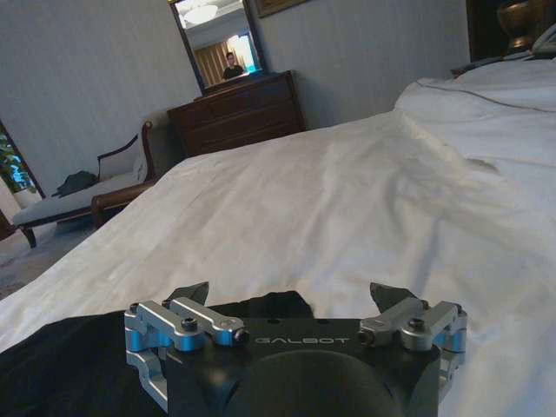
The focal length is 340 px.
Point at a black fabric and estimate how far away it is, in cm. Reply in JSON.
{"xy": [78, 182], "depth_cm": 361.8}
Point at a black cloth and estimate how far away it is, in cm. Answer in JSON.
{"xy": [230, 73], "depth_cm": 330.4}
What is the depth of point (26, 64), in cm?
351.8
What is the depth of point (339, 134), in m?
1.328
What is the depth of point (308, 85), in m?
3.299
